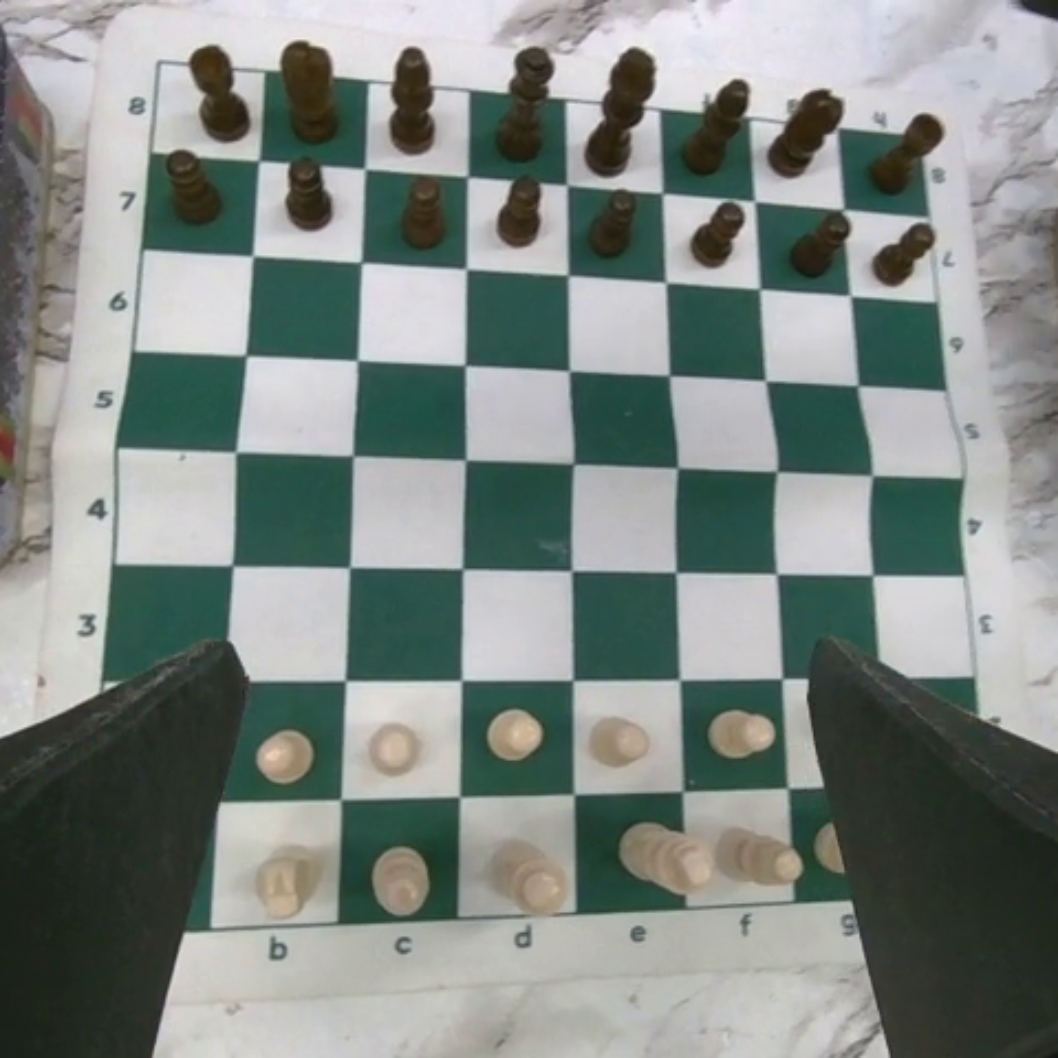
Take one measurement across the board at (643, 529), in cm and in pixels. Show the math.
Physical size: about 33.3 cm
Edge pixels: (55, 498), (1008, 549)
Size in pixels = sqrt((1008 - 55)^2 + (549 - 498)^2) = 954 px
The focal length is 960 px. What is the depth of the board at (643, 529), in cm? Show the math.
Distance from the camera = focal length * physical size / size in pixels = 960 * 33.3 / 954 = 33.5 cm
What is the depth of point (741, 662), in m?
0.331
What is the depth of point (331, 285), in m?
0.333
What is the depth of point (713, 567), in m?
0.336
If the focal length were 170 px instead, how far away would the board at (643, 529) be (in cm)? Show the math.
Distance from the camera = focal length * physical size / size in pixels = 170 * 33.3 / 954 = 5.9 cm
